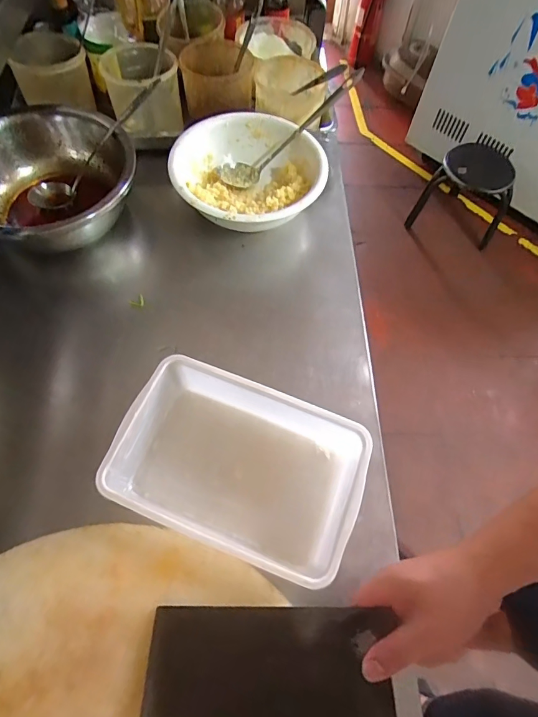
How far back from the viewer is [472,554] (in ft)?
1.154

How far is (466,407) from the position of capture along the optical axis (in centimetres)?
148.0

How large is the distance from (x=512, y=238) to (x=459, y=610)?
76.91 inches

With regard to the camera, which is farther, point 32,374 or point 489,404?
point 489,404

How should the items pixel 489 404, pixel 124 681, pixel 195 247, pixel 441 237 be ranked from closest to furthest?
pixel 124 681 → pixel 195 247 → pixel 489 404 → pixel 441 237

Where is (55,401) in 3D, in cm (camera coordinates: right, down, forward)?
(-29.3, 5.9, 56.1)

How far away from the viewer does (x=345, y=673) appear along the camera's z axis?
357 mm

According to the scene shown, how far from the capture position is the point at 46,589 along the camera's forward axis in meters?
0.386

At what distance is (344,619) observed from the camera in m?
0.375

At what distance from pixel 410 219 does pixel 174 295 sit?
140.6 centimetres

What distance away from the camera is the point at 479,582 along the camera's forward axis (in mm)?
343

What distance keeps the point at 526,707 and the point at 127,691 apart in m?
0.680

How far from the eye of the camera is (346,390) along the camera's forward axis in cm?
57.1

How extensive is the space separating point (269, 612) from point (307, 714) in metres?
0.079

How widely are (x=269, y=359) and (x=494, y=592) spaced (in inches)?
14.27

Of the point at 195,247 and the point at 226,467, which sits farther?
the point at 195,247

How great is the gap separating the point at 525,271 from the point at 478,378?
1.872 ft

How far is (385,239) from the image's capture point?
1.790 m

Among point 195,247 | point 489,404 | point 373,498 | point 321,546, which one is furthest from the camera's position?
point 489,404

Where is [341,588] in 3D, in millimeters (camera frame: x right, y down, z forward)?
(81, 257, 455)

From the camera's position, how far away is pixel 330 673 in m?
0.358

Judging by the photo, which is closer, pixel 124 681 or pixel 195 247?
pixel 124 681

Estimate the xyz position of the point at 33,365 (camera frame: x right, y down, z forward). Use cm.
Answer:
(-33.3, 0.9, 57.7)
